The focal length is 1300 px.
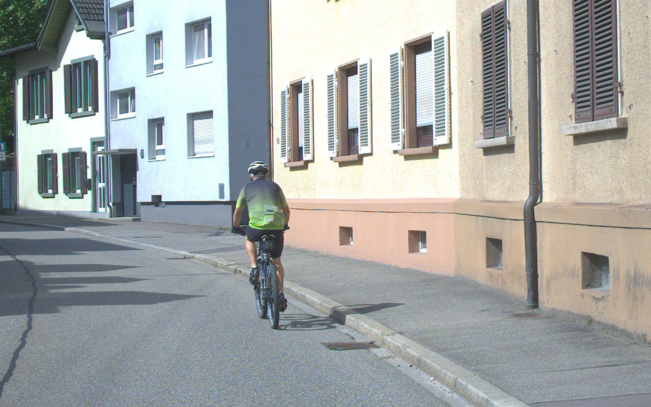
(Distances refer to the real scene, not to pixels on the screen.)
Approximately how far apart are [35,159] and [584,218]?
1734 inches

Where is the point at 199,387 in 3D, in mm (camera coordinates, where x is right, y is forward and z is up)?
(-941, 9697, -1364)

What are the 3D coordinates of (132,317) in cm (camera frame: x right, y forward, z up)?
(-217, 1459, -128)

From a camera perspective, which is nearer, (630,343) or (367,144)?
(630,343)

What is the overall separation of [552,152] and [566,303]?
64.1 inches

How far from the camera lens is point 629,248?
10.9m

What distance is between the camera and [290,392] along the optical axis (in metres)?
9.43

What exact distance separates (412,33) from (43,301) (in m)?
6.75

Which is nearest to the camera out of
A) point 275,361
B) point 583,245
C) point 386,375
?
point 386,375

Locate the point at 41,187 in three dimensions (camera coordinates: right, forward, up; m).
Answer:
(-11.59, 52.97, 0.64)

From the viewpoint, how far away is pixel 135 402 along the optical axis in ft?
29.4

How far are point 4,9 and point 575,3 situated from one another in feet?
184

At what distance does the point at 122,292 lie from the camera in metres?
17.9

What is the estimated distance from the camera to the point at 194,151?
40.8m

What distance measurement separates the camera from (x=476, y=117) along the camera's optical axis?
16.7 metres

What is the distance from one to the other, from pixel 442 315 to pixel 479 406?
4635mm

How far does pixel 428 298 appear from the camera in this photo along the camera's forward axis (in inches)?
602

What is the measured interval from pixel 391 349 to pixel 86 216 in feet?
116

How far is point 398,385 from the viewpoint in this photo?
986cm

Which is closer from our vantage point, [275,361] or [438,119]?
[275,361]

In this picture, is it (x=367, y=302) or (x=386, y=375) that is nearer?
(x=386, y=375)

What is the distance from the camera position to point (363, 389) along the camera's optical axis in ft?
31.9

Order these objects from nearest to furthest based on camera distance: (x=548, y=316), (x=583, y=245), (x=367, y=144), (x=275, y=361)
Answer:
1. (x=275, y=361)
2. (x=583, y=245)
3. (x=548, y=316)
4. (x=367, y=144)
